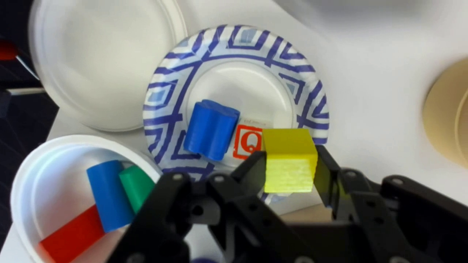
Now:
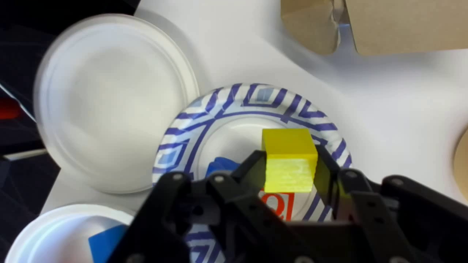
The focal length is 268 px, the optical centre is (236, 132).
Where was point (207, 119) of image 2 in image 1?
[194, 60]
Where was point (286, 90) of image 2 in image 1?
[268, 32]
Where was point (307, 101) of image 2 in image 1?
[288, 43]
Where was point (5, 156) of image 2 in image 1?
[7, 90]
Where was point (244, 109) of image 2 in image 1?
[229, 52]
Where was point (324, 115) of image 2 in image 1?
[303, 57]
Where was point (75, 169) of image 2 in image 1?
[72, 108]
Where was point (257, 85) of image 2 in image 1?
[241, 26]
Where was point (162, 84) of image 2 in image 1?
[152, 27]
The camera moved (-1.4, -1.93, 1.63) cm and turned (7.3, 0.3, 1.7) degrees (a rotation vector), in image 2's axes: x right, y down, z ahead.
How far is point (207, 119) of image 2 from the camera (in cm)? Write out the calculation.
Match in image 1: (194, 60)
Lens distortion: small
Without the rotation = (194, 60) rotated by (-7.3, -0.3, -1.7) degrees = (192, 97)
Shift in y = 97 - 119 = -22 px
Pixels from centre = 97 - 132 = -35 px
Depth = (focal length * move down - pixels from centre * move ahead) / shift = (268 * (-1.93) - (-35) * 1.63) / (-22) = (-517.24 - (-57.05)) / (-22) = -460.19 / (-22) = 20.9 cm
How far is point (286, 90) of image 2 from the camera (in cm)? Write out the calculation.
Match in image 1: (268, 32)
Lens distortion: small
Without the rotation = (268, 32) rotated by (-7.3, -0.3, -1.7) degrees = (263, 69)
Shift in x = 263 - 286 = -23 px
Pixels from centre = 263 - 236 = 27 px
Depth = (focal length * move right - pixels from centre * move ahead) / shift = (268 * (-1.4) - 27 * 1.63) / (-23) = (-375.2 - 44.01) / (-23) = -419.21 / (-23) = 18.2 cm
